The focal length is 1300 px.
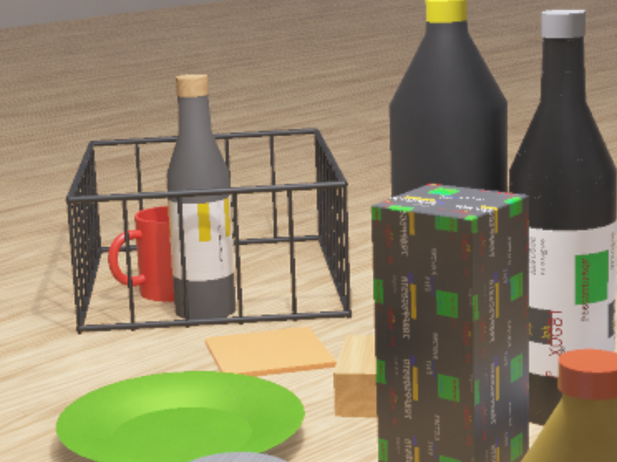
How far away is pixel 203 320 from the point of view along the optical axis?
1224 mm

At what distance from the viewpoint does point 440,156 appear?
96.2cm

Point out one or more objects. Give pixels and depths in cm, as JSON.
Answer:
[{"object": "block", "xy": [355, 378], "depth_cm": 100.0}]

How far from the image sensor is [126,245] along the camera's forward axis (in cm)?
120.0

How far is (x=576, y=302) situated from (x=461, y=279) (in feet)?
0.64

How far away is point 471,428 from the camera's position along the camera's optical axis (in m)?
0.81

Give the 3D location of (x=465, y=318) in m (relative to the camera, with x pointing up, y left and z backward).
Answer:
(-0.053, -0.094, -0.794)

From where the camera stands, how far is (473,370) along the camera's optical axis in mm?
799

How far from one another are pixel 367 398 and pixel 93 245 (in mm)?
488

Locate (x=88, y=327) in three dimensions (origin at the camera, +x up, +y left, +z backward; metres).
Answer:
(-0.091, 0.206, -1.216)

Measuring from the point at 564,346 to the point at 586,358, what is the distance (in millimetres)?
367

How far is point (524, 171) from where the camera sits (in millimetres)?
948

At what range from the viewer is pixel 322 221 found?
1.45 m

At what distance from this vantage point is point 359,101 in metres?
2.47
